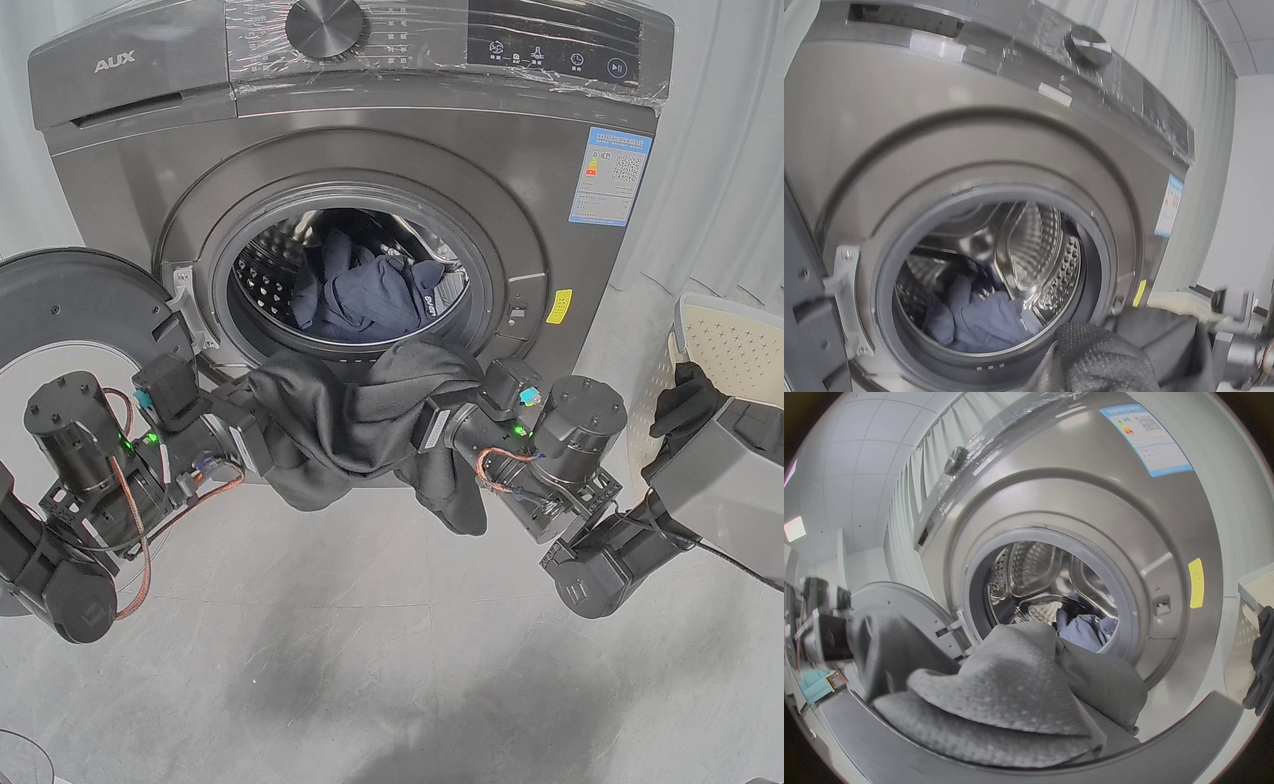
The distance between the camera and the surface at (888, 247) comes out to 17.2 cm.
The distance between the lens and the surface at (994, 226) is 49.8 cm.
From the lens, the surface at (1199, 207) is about 142.0 cm away.
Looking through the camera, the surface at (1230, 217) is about 154.9 cm away.
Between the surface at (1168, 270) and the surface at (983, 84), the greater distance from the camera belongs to the surface at (1168, 270).
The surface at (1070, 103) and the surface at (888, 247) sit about 23.2 cm from each other.
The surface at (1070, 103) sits 21.6 cm from the camera.
